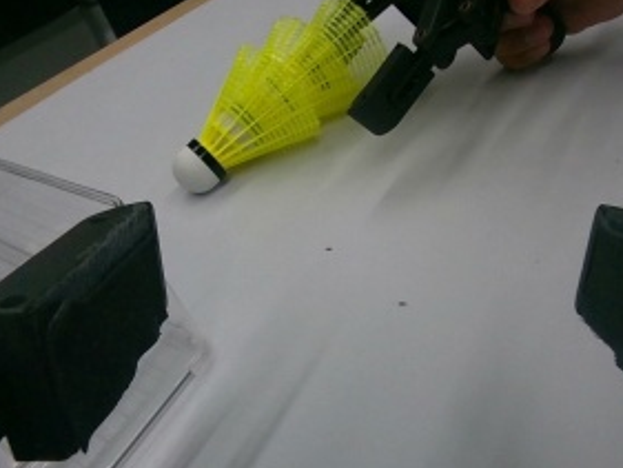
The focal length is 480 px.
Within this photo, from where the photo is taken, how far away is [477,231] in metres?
0.213

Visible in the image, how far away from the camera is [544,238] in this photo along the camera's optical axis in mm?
202

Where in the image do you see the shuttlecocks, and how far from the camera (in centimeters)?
(284, 80), 26.9 centimeters

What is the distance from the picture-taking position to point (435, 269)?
203mm

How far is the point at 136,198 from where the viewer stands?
0.293 metres

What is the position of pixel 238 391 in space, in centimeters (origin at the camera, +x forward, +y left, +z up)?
(18.3, 2.8, -6.0)

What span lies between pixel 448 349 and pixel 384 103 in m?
0.121

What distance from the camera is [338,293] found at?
0.675 ft

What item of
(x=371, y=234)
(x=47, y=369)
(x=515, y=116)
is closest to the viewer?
(x=47, y=369)

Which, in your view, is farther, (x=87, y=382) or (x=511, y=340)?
(x=511, y=340)

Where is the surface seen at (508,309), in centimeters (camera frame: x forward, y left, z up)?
(18.1, -7.6, -2.9)

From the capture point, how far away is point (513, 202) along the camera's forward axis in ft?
0.724

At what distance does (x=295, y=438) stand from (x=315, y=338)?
4.0cm

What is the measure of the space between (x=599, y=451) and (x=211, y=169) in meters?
0.219

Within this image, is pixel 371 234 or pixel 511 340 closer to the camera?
pixel 511 340

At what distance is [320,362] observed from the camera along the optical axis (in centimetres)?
18.4

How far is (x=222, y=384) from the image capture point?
18.7 centimetres

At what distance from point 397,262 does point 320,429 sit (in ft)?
0.262
